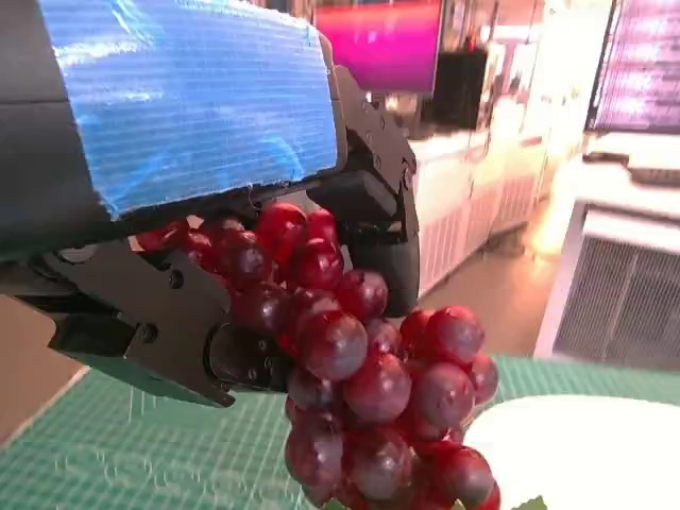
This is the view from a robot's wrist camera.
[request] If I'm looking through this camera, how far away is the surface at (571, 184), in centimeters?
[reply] It's 108.0 centimeters away.
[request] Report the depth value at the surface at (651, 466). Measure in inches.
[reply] Close to 10.1 inches.
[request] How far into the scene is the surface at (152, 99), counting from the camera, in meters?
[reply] 0.055 meters.
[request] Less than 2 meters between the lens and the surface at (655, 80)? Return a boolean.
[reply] true
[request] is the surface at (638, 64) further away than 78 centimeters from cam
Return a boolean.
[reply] true
